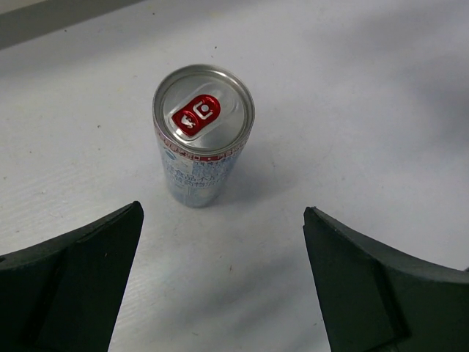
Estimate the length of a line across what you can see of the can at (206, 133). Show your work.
Real span ~ 5.0 cm
Opposite edges: (158, 144), (253, 123)
Apparent span = sqrt((253 - 158)**2 + (144 - 123)**2) = 97 px
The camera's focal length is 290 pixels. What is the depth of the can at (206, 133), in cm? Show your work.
Depth = focal length * real span / apparent span = 290 * 5.0 / 97 = 14.9 cm
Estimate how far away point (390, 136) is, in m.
0.320
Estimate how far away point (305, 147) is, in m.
0.298
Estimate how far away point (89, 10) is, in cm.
30.0
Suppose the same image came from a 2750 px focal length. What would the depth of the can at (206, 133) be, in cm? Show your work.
Depth = focal length * real span / apparent span = 2750 * 5.0 / 97 = 141.8 cm
